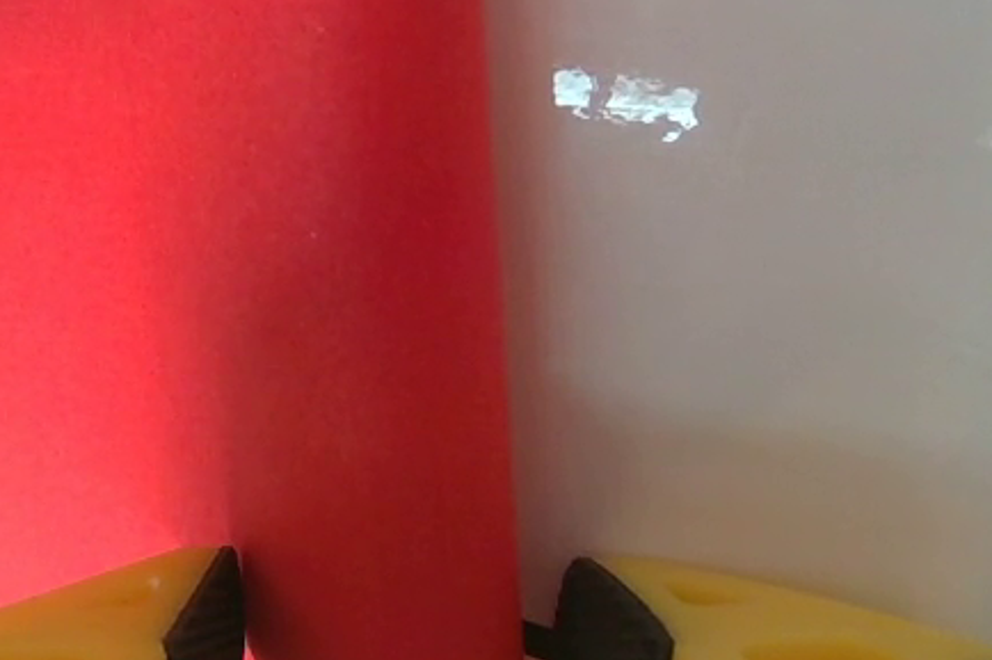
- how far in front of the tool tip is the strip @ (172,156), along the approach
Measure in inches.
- In the gripper's forward direction, the gap from the tips to the strip @ (172,156) measures 0.4 inches.
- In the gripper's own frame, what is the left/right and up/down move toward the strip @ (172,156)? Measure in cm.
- To center the strip @ (172,156) on the tool axis, the gripper moves 2.3 centimeters left and 4.3 centimeters up.
